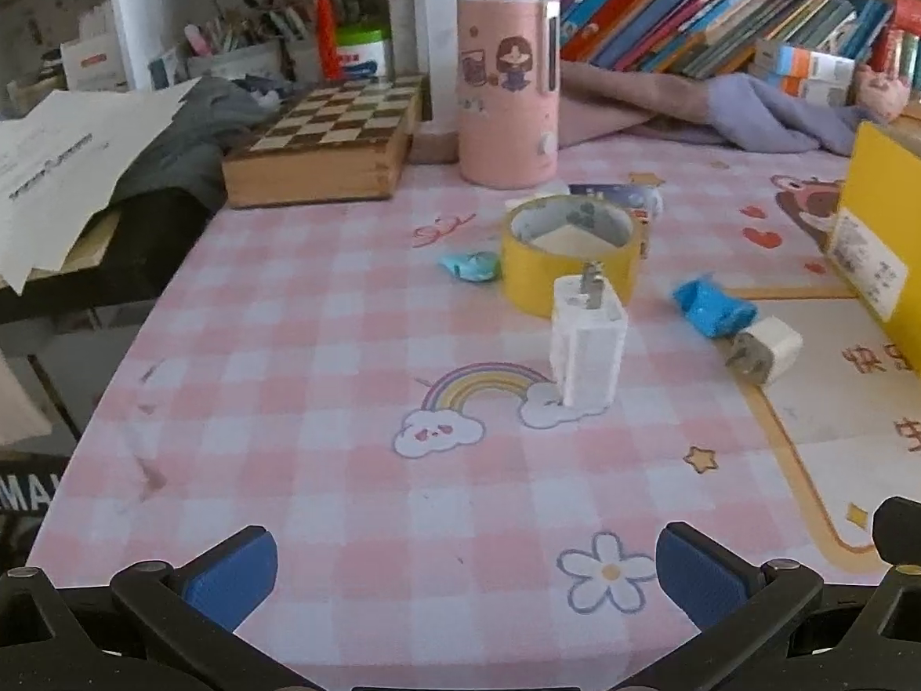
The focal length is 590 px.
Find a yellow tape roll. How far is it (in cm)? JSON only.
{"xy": [529, 270], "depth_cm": 32.2}
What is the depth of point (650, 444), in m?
0.264
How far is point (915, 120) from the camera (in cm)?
57.7
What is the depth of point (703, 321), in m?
0.321
